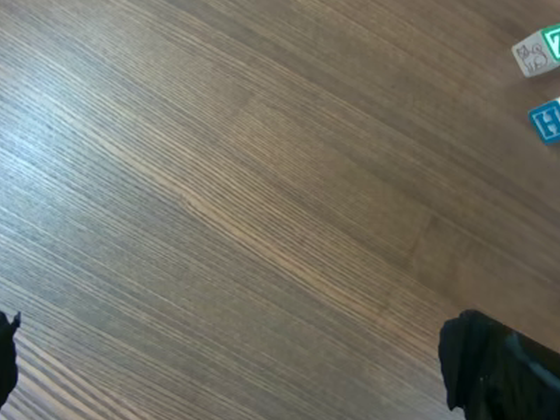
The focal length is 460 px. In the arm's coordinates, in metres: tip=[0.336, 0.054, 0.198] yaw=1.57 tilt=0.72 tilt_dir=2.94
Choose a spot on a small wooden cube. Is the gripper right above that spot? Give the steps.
Small wooden cube: at (549, 48)
Going straight down, the gripper lands at: (177, 302)
Gap right in the picture ≈ 0.289 m
Gap up in the picture ≈ 0.199 m
Picture right, in the arm's axes = (cos(yaw), sin(yaw)) = (cos(1.57), sin(1.57)) = (0.001, 1.000)
Picture up, in the arm's axes = (-sin(yaw), cos(yaw)) = (-1.000, 0.001)
Move = gap right · picture right + gap up · picture up = 0.289 · (0.001, 1.000) + 0.199 · (-1.000, 0.001) = (-0.199, 0.289) m
Target = tip + move = (0.336, 0.054) + (-0.199, 0.289) = (0.137, 0.343) m
Length of the move = √((-0.199)² + 0.289²) = 0.351 m
Lined up (within 0.02 m)? 0.351 ≥ 0.02, so no
